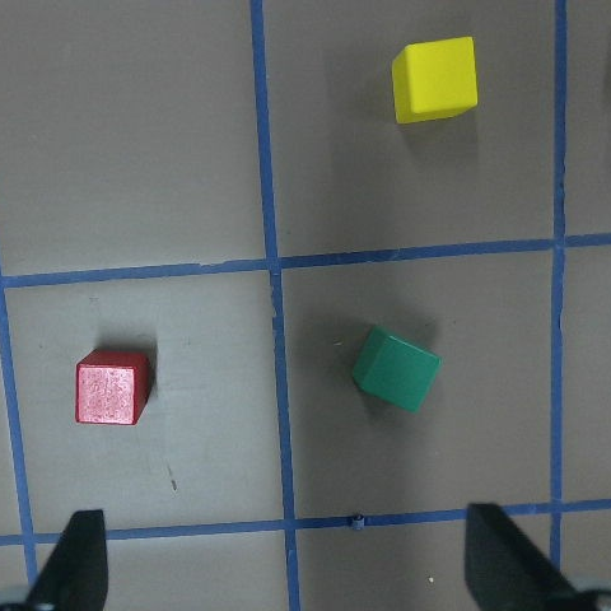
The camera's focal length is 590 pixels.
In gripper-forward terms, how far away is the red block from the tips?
308 millimetres

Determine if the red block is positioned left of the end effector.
Yes

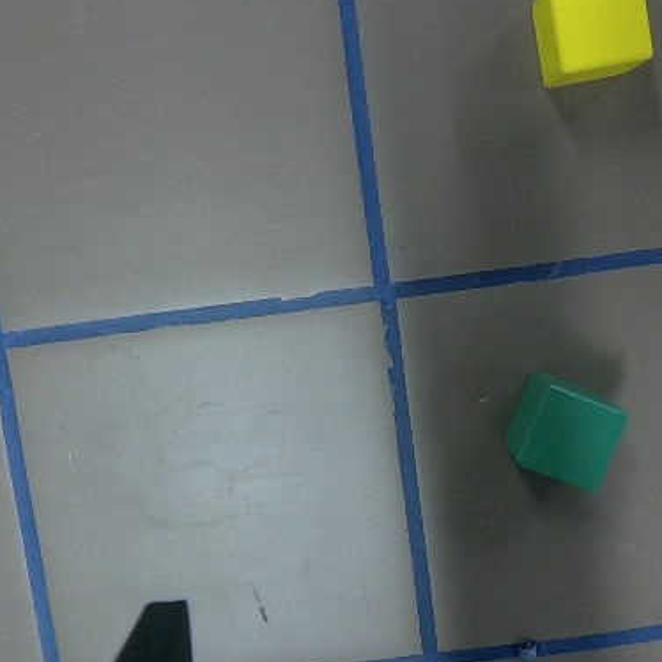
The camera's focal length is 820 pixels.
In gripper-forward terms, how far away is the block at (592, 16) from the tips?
294 millimetres

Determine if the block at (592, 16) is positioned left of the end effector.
No

